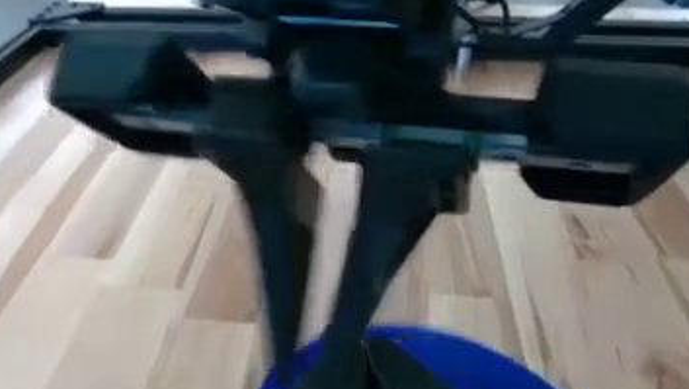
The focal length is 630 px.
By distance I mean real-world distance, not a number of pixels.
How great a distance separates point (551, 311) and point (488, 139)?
7.47 inches

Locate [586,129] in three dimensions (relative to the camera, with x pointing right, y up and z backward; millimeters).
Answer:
(62, 16, -169)

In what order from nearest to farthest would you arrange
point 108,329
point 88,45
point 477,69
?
point 88,45 < point 108,329 < point 477,69

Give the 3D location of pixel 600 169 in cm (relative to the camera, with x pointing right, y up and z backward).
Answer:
(6.8, 0.6, -17.3)

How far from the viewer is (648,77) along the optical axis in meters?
0.17

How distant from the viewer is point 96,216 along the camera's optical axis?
40.4cm

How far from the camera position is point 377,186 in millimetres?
190

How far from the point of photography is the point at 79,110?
0.21m

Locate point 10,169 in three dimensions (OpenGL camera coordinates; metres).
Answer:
(-0.243, 0.018, -0.452)

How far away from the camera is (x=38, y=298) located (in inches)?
13.26

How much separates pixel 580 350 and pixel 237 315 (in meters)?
0.18

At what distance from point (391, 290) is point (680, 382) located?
14.8 centimetres

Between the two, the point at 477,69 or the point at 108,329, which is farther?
the point at 477,69

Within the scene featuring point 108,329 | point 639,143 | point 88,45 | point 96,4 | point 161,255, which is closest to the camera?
point 639,143

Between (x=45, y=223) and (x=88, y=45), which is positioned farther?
(x=45, y=223)

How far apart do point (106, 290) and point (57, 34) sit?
42.0 centimetres

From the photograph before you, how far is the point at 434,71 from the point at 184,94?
8.0 centimetres

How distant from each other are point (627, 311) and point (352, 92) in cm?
23.2

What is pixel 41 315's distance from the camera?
325 millimetres

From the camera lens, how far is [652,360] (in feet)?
1.02

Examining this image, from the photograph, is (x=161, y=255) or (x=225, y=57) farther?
(x=225, y=57)

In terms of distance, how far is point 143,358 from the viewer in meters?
0.30

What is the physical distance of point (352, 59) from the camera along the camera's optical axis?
7.48 inches
